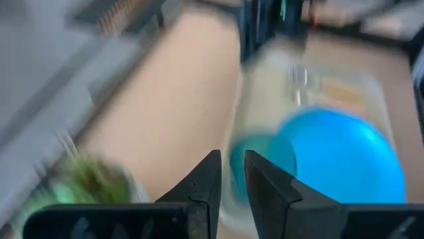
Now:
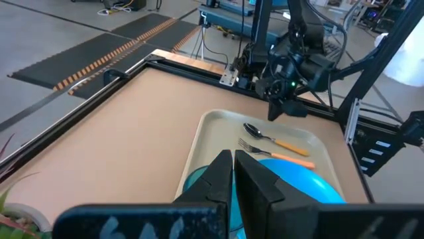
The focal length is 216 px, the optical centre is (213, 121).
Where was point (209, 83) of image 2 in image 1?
hidden
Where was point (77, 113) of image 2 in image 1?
[122, 68]
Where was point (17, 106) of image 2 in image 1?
[68, 51]
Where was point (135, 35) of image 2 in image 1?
out of view
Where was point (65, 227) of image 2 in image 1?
on the gripper
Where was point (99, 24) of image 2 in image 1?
out of view
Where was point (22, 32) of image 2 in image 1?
out of view
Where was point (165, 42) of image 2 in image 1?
out of view
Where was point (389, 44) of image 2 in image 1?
out of view
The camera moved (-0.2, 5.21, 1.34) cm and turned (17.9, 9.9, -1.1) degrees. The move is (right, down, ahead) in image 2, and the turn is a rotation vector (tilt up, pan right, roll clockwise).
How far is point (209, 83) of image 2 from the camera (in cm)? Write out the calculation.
Match in image 1: hidden, so can't triangulate
Depth by eye ≈ 82.8 cm
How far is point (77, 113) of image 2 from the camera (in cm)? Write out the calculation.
Match in image 1: (122, 68)
Lens distortion: small
Corrected for the turn = (122, 68) rotated by (-17.9, -9.9, 1.1) degrees = (78, 133)
Disparity in y = 133 − 113 = 20 px
Pixels from centre = 133 − 121 = 12 px
Depth = (focal length × move down − pixels from centre × move ahead) / disparity = (216 × 5.21 − 12 × 1.34) / 20 = (1125.36 − 16.08) / 20 = 1109.28 / 20 = 55.5 cm
